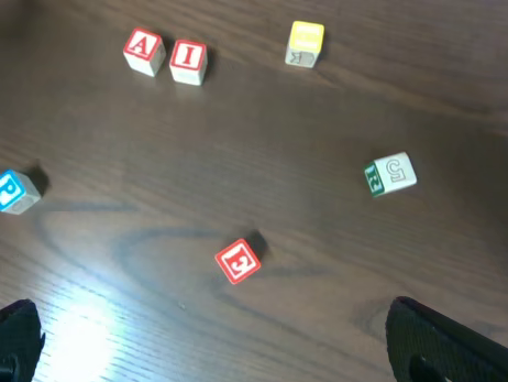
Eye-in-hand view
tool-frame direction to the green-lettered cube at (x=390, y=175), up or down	Down
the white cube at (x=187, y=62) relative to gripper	0.022 m to the left, then 0.046 m up, then 0.296 m forward
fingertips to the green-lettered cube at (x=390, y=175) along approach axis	0.226 m
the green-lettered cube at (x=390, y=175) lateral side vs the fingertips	Right
